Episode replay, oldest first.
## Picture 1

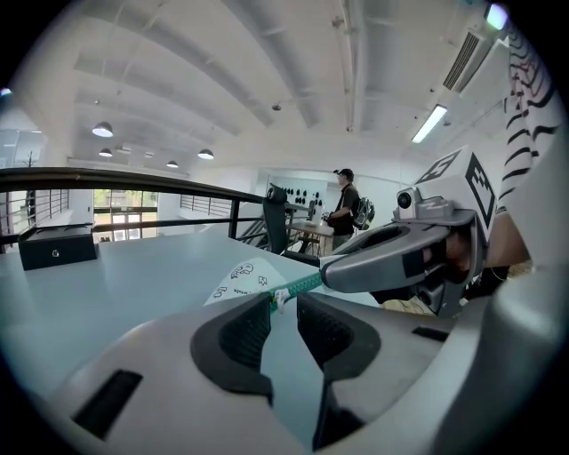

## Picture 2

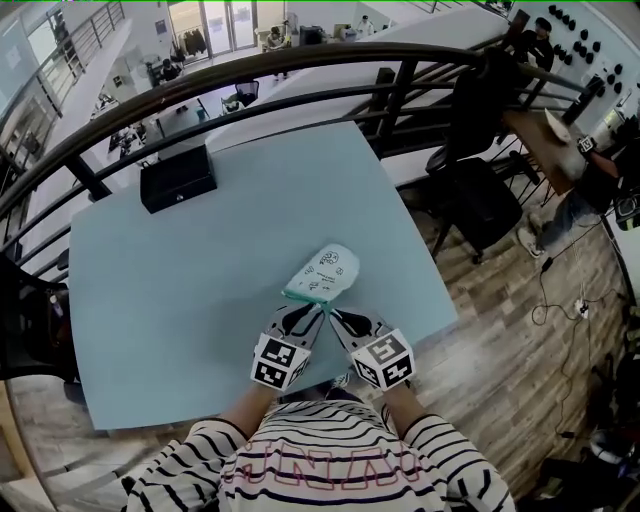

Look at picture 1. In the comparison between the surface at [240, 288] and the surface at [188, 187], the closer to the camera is the surface at [240, 288].
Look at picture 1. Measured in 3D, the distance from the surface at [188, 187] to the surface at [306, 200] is five hundred fifty-four centimetres.
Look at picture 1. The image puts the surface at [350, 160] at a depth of three hundred fifty centimetres.
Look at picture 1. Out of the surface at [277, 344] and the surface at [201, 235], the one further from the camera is the surface at [201, 235].
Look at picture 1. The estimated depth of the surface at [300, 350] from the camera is sixteen centimetres.
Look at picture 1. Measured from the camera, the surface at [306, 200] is five hundred eighty-eight centimetres away.
